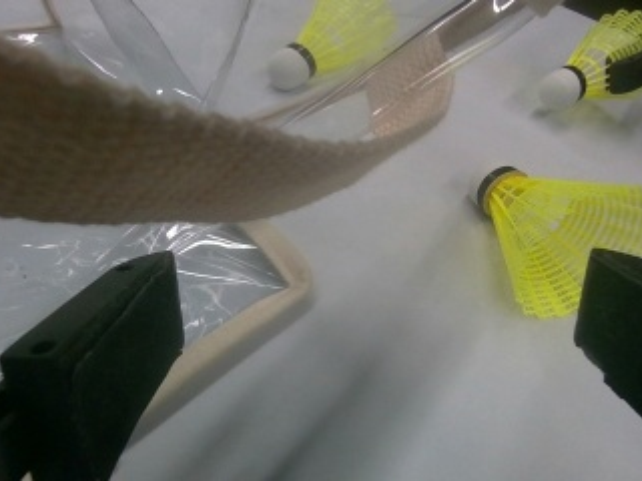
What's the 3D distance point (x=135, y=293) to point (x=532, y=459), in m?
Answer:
Approximately 0.145 m.
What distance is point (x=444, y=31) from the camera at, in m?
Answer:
Approximately 0.111 m.
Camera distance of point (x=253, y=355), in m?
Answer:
Approximately 0.155 m.
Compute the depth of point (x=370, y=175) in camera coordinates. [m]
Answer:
Approximately 0.233 m.
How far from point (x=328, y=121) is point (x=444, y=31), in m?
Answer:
Approximately 0.153 m.
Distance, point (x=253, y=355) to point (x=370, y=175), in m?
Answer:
Approximately 0.119 m.
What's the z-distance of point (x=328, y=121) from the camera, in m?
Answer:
Approximately 0.260 m.
